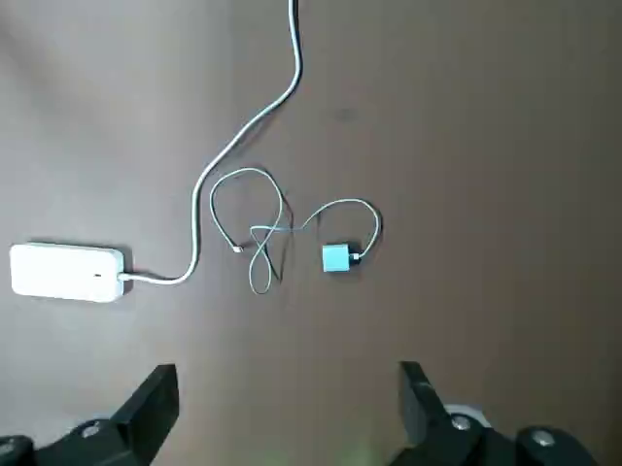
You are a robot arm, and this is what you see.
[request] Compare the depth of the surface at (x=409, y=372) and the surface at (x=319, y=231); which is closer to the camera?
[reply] surface at (x=409, y=372)
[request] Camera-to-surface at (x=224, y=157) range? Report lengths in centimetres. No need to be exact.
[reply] 62
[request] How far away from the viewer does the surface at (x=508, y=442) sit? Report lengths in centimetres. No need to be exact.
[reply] 10
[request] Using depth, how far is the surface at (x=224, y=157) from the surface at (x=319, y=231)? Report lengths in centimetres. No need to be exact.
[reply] 20
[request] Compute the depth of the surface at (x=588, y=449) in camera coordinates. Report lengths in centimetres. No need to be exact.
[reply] 67
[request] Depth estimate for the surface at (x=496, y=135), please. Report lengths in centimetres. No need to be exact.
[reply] 59
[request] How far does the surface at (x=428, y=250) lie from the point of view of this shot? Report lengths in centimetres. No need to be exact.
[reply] 63
